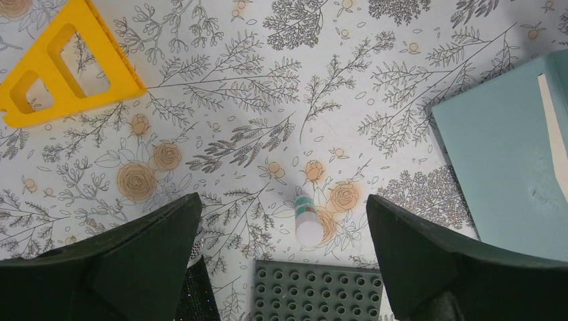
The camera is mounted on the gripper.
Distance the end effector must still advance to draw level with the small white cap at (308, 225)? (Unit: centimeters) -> Approximately 1.5 cm.
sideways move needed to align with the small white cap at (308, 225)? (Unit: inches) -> Right by 0.7 in.
